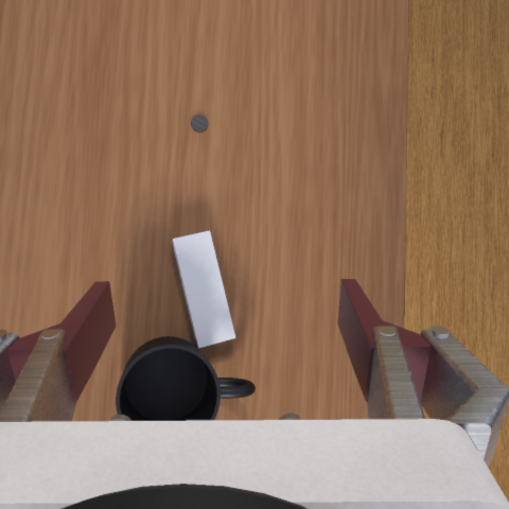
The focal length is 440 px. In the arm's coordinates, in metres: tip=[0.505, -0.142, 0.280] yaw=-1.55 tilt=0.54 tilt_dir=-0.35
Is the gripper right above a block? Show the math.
Block: at (203, 288)
Where the gripper would land: (181, 299)
Gap right in the picture ~ 0.018 m
Gap up in the picture ~ 0.011 m
Picture right, in the arm's axes = (cos(yaw), sin(yaw)) = (cos(-1.55), sin(-1.55)) = (0.021, -1.000)
Picture up, in the arm's axes = (-sin(yaw), cos(yaw)) = (1.000, 0.021)
Move = gap right * picture right + gap up * picture up = 0.018 * (0.021, -1.000) + 0.011 * (1.000, 0.021) = (0.011, -0.018) m
New position = tip + move = (0.505, -0.142) + (0.011, -0.018) = (0.516, -0.160) m
Length of the move = sqrt(0.011**2 + (-0.018)**2) = 0.021 m
Lined up (within 0.02 m)? 0.021 >= 0.02, so no
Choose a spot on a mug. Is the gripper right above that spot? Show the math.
Mug: at (174, 384)
Where the gripper would land: (181, 299)
Gap right in the picture ~ -0.008 m
Gap up in the picture ~ -0.082 m
Picture right, in the arm's axes = (cos(yaw), sin(yaw)) = (cos(-1.55), sin(-1.55)) = (0.021, -1.000)
Picture up, in the arm's axes = (-sin(yaw), cos(yaw)) = (1.000, 0.021)
Move = gap right * picture right + gap up * picture up = -0.008 * (0.021, -1.000) + (-0.082) * (1.000, 0.021) = (-0.082, 0.006) m
New position = tip + move = (0.505, -0.142) + (-0.082, 0.006) = (0.423, -0.136) m
Length of the move = sqrt((-0.082)**2 + 0.006**2) = 0.082 m
Lined up (within 0.02 m)? 0.082 >= 0.02, so no
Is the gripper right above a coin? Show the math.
Coin: at (199, 123)
Where the gripper would land: (181, 299)
Gap right in the picture ~ 0.018 m
Gap up in the picture ~ 0.183 m
Picture right, in the arm's axes = (cos(yaw), sin(yaw)) = (cos(-1.55), sin(-1.55)) = (0.021, -1.000)
Picture up, in the arm's axes = (-sin(yaw), cos(yaw)) = (1.000, 0.021)
Move = gap right * picture right + gap up * picture up = 0.018 * (0.021, -1.000) + 0.183 * (1.000, 0.021) = (0.183, -0.014) m
New position = tip + move = (0.505, -0.142) + (0.183, -0.014) = (0.688, -0.156) m
Length of the move = sqrt(0.183**2 + (-0.014)**2) = 0.184 m
Lined up (within 0.02 m)? 0.184 >= 0.02, so no
